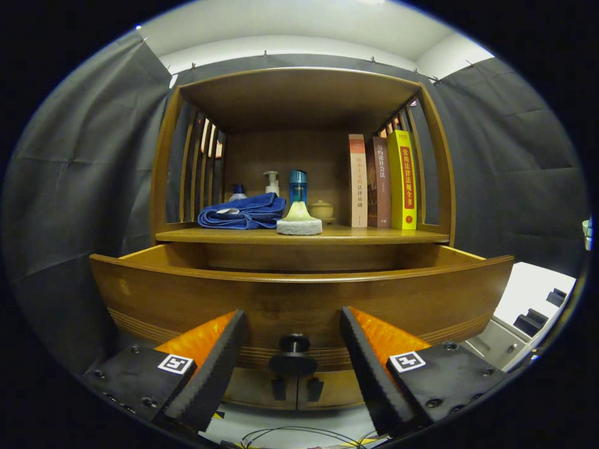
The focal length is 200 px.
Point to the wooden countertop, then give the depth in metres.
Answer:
(385, 235), 0.330 metres

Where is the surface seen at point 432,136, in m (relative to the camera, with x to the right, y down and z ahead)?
(0.276, -0.211, 0.320)

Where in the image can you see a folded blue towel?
[241,211]

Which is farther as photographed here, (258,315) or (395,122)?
(395,122)

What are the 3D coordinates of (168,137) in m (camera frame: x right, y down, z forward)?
(-0.269, -0.213, 0.324)

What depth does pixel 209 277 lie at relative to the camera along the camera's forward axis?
157 mm

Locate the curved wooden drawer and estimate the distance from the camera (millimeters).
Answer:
(297, 299), 155 millimeters

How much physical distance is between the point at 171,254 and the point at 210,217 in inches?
5.27

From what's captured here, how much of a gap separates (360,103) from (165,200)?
548mm

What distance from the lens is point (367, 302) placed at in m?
0.155

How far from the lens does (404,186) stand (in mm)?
417

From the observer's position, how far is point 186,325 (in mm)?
158

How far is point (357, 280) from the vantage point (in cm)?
15.5

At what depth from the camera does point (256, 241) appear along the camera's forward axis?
1.002 ft

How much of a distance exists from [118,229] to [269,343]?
963 millimetres

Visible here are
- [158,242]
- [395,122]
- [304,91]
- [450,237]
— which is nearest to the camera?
[450,237]

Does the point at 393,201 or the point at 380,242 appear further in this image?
the point at 393,201

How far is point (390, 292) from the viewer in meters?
0.155

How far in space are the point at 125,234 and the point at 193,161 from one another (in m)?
0.653

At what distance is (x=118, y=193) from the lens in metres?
0.671
